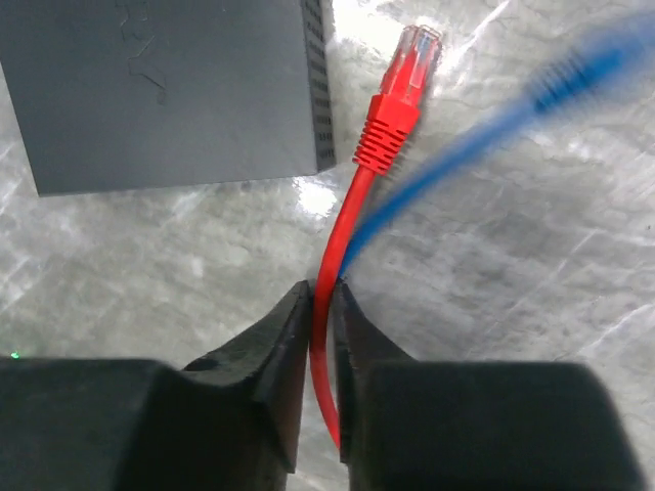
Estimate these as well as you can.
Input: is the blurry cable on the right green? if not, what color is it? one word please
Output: blue
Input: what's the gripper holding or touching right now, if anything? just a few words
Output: a red cable, between its fingers
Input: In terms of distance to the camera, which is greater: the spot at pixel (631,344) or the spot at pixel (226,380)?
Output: spot at pixel (631,344)
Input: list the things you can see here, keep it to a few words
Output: dark box, red cable, blurry blue cable, gripper fingers, grey surface
